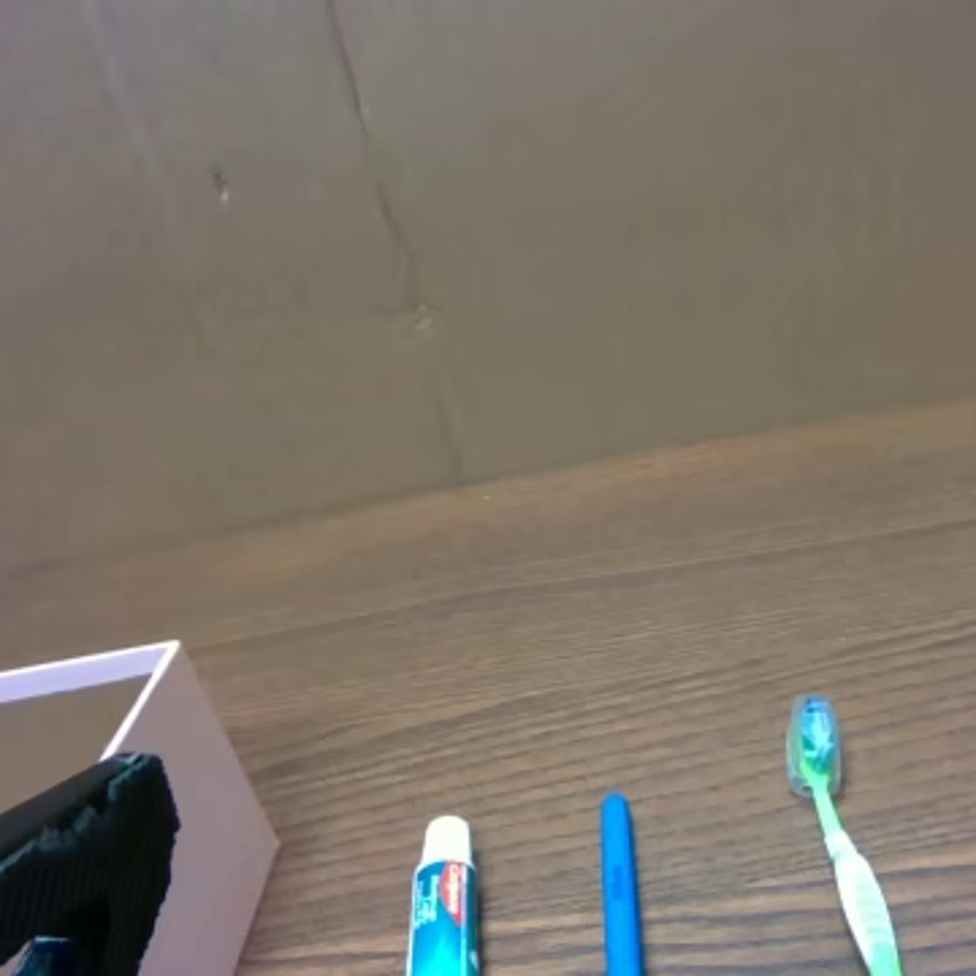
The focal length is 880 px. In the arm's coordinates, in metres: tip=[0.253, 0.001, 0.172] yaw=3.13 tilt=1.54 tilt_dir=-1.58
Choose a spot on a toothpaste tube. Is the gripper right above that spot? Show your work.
Toothpaste tube: at (443, 885)
Going straight down, the gripper lands: below the picture
Error right in the picture ~ -0.081 m
Error up in the picture ~ 0.136 m
Picture right, in the arm's axes = (cos(yaw), sin(yaw)) = (cos(3.13), sin(3.13)) = (-1.000, 0.012)
Picture up, in the arm's axes = (-sin(yaw), cos(yaw)) = (-0.012, -1.000)
Move = error right * picture right + error up * picture up = -0.081 * (-1.000, 0.012) + 0.136 * (-0.012, -1.000) = (0.079, -0.137) m
Goal = tip + move = (0.253, 0.001) + (0.079, -0.137) = (0.332, -0.136) m
Length of the move = sqrt(0.079**2 + (-0.137)**2) = 0.158 m
Lined up (within 0.02 m)? 0.158 >= 0.02, so no
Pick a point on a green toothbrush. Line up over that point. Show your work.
Green toothbrush: at (811, 744)
Going straight down, the gripper lands: below the picture
Error right in the picture ~ 0.053 m
Error up in the picture ~ 0.180 m
Picture right, in the arm's axes = (cos(yaw), sin(yaw)) = (cos(3.13), sin(3.13)) = (-1.000, 0.012)
Picture up, in the arm's axes = (-sin(yaw), cos(yaw)) = (-0.012, -1.000)
Move = error right * picture right + error up * picture up = 0.053 * (-1.000, 0.012) + 0.180 * (-0.012, -1.000) = (-0.055, -0.179) m
Goal = tip + move = (0.253, 0.001) + (-0.055, -0.179) = (0.198, -0.178) m
Length of the move = sqrt((-0.055)**2 + (-0.179)**2) = 0.187 m
Lined up to begin with (within 0.02 m)? 0.187 >= 0.02, so no
